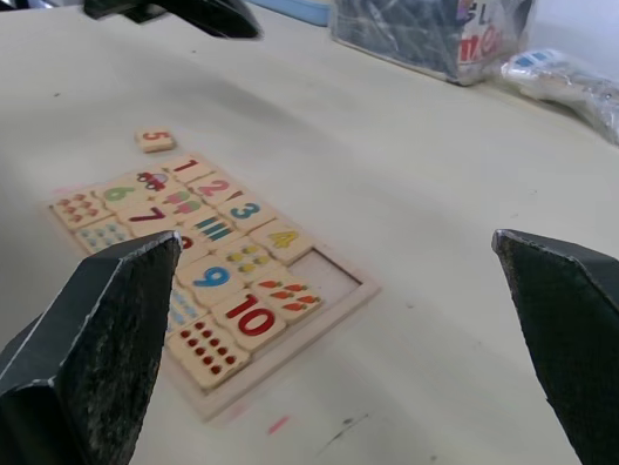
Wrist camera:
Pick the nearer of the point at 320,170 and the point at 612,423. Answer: The point at 612,423
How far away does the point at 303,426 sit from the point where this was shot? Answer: 20.6cm
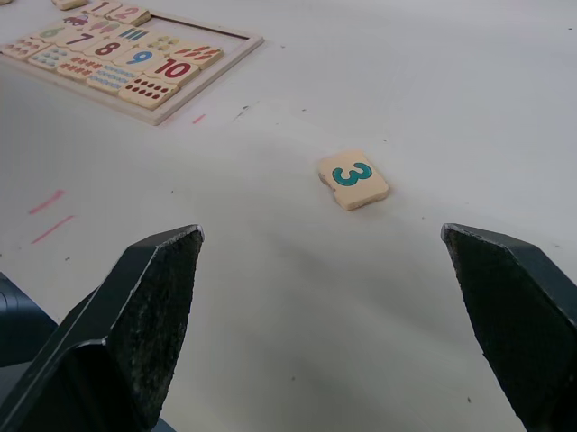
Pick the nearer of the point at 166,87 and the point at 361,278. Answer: The point at 361,278
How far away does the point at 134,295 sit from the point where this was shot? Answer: 6.3cm
